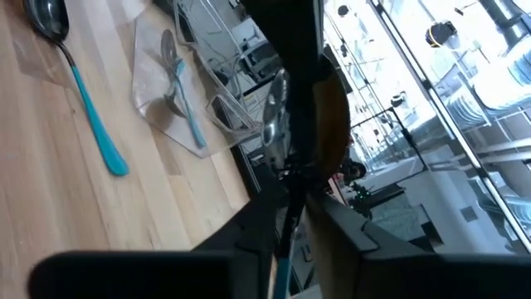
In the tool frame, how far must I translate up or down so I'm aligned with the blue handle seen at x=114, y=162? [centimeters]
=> It's 4.1 centimeters down.
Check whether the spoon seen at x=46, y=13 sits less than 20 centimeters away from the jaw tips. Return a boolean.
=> false
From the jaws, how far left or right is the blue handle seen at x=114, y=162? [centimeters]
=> My estimate is 15.0 centimeters to the left.
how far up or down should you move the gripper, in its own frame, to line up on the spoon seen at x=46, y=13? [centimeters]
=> It's 8.6 centimeters up in the gripper's frame.
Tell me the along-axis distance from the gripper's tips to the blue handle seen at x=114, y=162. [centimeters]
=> Looks like 13.3 centimeters.
